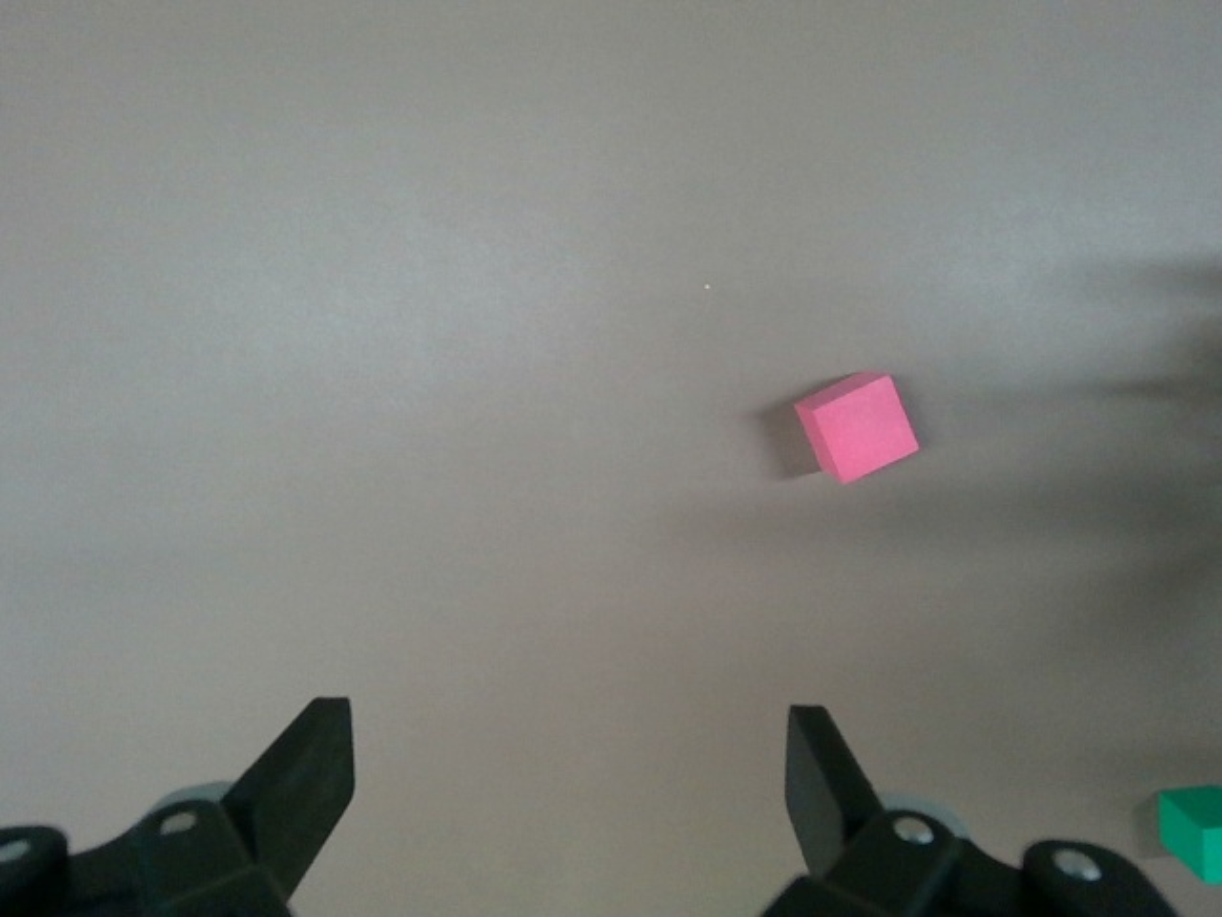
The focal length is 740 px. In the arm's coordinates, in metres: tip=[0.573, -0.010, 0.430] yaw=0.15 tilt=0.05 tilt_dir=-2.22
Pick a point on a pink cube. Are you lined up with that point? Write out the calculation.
Pink cube: at (854, 421)
Spot straight below the gripper: (623, 478)
Error right in the image ≈ 0.166 m
Error up in the image ≈ 0.046 m
Image right, in the arm's axes = (cos(yaw), sin(yaw)) = (cos(0.15), sin(0.15)) = (0.989, 0.149)
Image up, in the arm's axes = (-sin(yaw), cos(yaw)) = (-0.149, 0.989)
Move = error right · image right + error up · image up = 0.166 · (0.989, 0.149) + 0.046 · (-0.149, 0.989) = (0.157, 0.070) m
New position = tip + move = (0.573, -0.010) + (0.157, 0.070) = (0.730, 0.060) m
Length of the move = √(0.157² + 0.070²) = 0.172 m
Lined up (within 0.02 m)? 0.172 ≥ 0.02, so no
